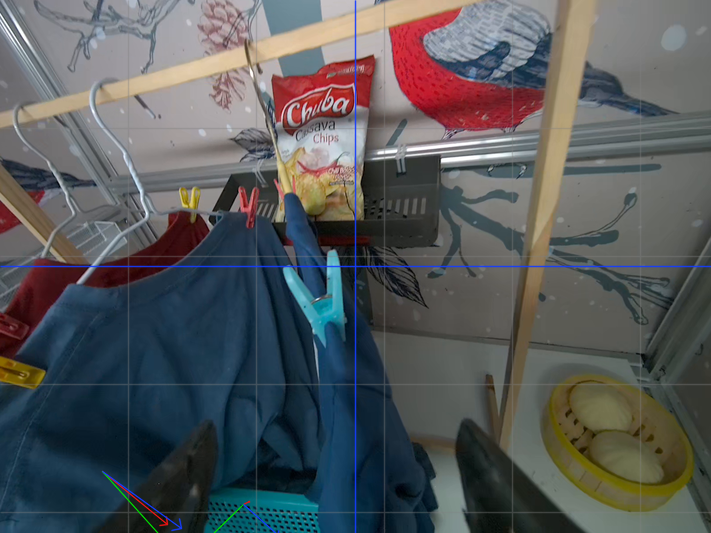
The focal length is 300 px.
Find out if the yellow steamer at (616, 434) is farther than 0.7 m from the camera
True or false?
false
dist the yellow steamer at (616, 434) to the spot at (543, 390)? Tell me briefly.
About 0.127 m, straight-line.
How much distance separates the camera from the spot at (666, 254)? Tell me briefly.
0.551 m or so.
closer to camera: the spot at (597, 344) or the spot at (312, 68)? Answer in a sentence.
The spot at (312, 68) is closer to the camera.
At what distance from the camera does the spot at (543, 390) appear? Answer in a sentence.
The depth is 0.601 m.
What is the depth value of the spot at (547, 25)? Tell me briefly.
Somewhere near 0.409 m.
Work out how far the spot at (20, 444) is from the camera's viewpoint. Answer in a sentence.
The depth is 0.194 m.
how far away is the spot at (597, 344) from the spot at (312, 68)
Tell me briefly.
Estimated: 0.759 m.
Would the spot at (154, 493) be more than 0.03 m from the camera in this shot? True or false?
true
